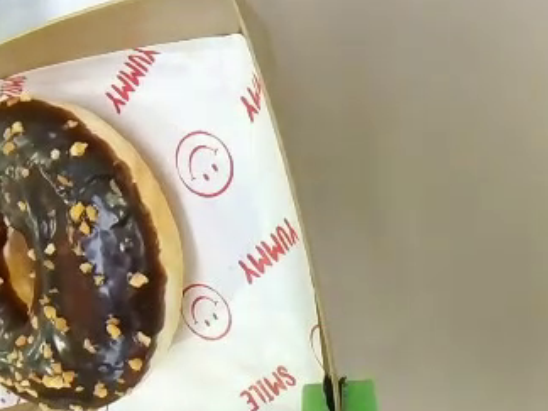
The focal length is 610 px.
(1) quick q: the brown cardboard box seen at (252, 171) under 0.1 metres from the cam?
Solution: no
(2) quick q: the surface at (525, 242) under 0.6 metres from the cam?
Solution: yes
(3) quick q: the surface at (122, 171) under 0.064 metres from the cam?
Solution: no
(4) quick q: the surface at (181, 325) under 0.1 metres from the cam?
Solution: no
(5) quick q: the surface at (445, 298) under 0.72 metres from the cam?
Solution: yes
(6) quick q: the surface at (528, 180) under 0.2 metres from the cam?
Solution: no
